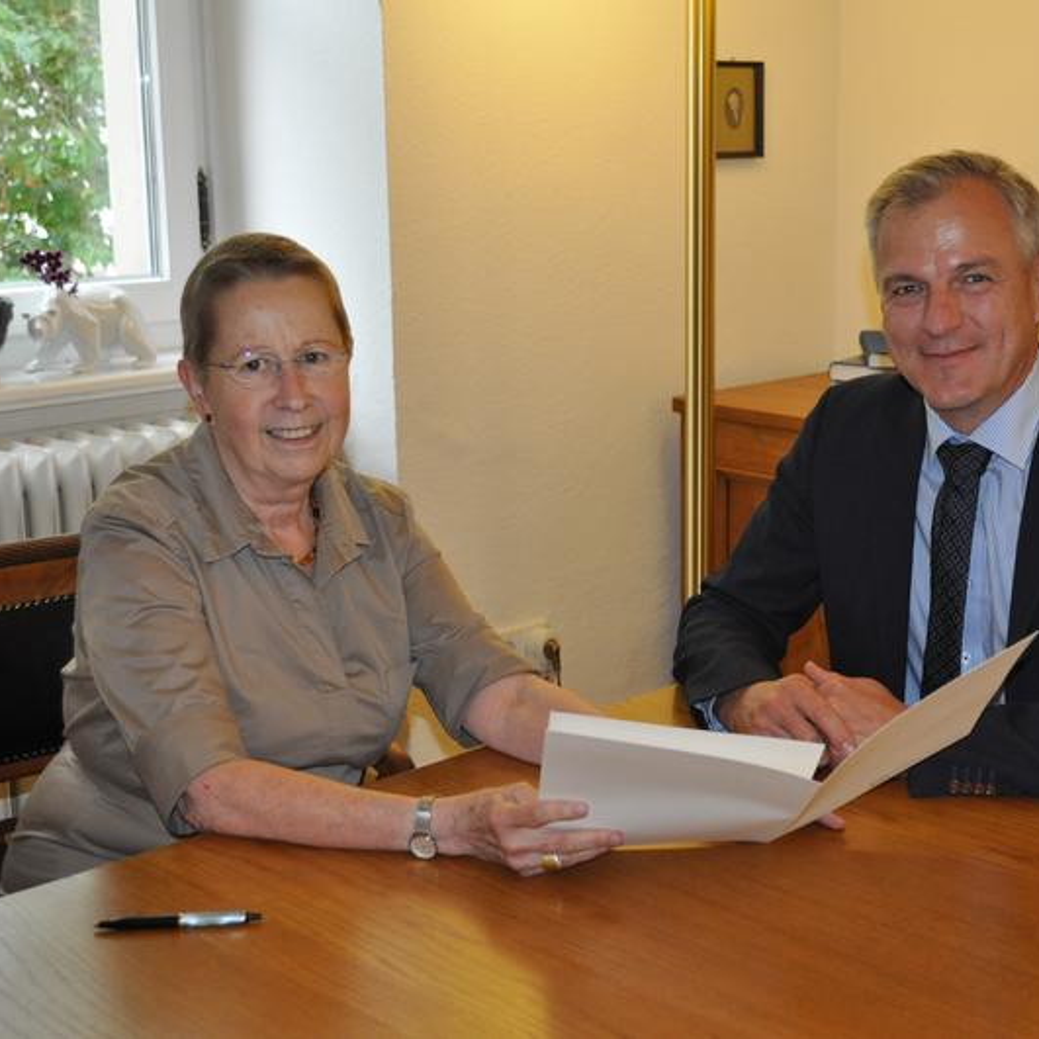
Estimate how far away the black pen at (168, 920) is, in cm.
148.6
